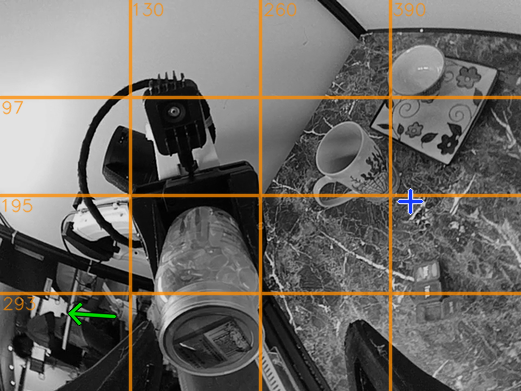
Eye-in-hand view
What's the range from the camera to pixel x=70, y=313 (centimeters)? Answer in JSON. {"answer_cm": 77.3}
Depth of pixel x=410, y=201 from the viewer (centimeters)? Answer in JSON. {"answer_cm": 41.1}
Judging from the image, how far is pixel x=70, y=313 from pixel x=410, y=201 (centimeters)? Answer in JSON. {"answer_cm": 104.9}
